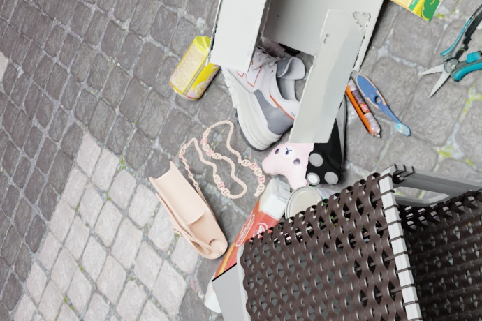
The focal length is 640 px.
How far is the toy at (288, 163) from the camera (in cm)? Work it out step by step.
Edges: (261, 163), (308, 163)
Real size parallel to the image plane ≈ 7.3 cm
Size in pixels = 308 - 261 = 47 px
Distance = focal length · real size / size in pixels = 640 · 7.3 / 47 = 99.4 cm
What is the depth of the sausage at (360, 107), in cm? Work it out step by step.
Edges: (348, 82), (380, 137)
Real size parallel to the image plane ≈ 9.5 cm
Size in pixels = √((380 - 348)² + (137 - 82)²) = 64 px
Distance = focal length · real size / size in pixels = 640 · 9.5 / 64 = 95.0 cm
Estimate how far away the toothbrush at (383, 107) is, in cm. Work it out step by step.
Edges: (357, 75), (406, 136)
Real size parallel to the image plane ≈ 11.2 cm
Size in pixels = √((406 - 357)² + (136 - 75)²) = 78 px
Distance = focal length · real size / size in pixels = 640 · 11.2 / 78 = 91.9 cm
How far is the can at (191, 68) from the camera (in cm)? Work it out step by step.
Edges: (210, 38), (175, 91)
Real size parallel to the image plane ≈ 11.6 cm
Size in pixels = √((210 - 175)² + (91 - 38)²) = 64 px
Distance = focal length · real size / size in pixels = 640 · 11.6 / 64 = 116.0 cm
